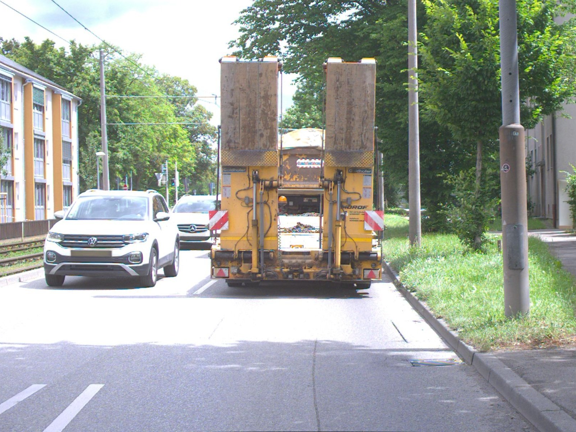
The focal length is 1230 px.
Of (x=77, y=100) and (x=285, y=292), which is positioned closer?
(x=285, y=292)

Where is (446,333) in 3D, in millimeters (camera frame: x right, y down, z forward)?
(1761, 1301, 13691)

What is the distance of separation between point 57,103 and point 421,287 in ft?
191

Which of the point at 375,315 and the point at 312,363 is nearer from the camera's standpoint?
the point at 312,363

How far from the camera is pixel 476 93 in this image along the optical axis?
71.9 ft

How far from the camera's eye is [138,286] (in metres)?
20.2

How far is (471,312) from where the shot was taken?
44.3 ft

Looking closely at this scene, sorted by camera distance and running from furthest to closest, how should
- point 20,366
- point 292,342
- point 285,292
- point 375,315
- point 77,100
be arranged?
point 77,100, point 285,292, point 375,315, point 292,342, point 20,366

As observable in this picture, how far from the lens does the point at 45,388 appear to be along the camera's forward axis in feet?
31.5

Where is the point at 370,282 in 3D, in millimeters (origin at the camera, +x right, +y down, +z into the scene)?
(1195, 961, 17808)

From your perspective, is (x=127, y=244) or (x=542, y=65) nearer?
(x=127, y=244)

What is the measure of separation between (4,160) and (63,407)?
146 feet

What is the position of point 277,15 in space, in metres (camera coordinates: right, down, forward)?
(-0.38, -6.88, 42.56)

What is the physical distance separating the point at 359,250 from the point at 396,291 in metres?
2.34

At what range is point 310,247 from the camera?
18.1 m

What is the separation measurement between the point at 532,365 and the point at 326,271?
300 inches

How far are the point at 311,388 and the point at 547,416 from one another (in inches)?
91.2

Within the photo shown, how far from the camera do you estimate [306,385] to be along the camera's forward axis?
987 cm

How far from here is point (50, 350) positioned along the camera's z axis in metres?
11.8

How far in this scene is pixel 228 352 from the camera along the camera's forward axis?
11.9 metres

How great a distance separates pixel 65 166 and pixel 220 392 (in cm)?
6621

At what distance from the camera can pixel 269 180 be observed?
1760 centimetres

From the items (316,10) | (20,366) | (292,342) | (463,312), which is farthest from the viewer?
(316,10)
